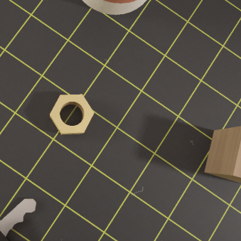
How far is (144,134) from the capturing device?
0.192 metres

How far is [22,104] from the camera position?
181 mm

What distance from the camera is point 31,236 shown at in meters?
0.176

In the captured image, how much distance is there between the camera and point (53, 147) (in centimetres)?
18.2

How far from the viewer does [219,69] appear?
8.02 inches

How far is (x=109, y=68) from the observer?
0.630 feet

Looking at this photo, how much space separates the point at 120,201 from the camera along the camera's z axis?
18.6cm
